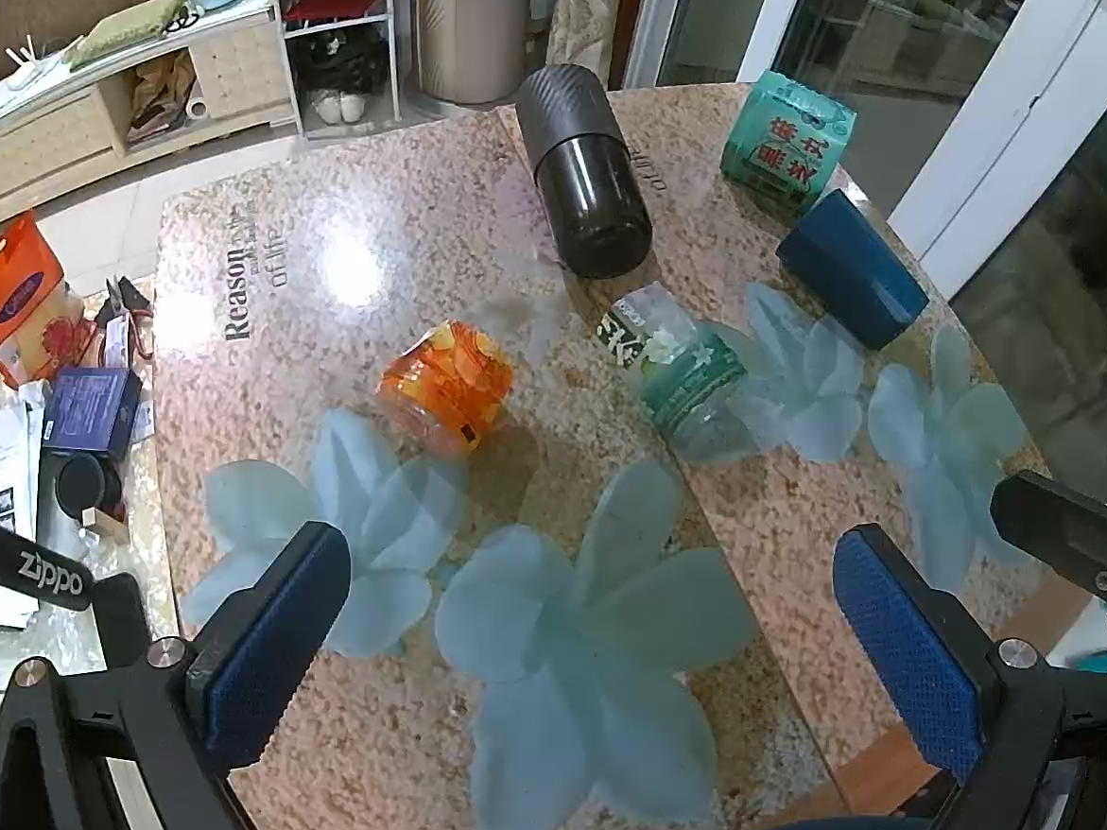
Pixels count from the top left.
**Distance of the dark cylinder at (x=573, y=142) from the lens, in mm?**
396 mm

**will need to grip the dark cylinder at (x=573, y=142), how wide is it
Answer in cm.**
7 cm

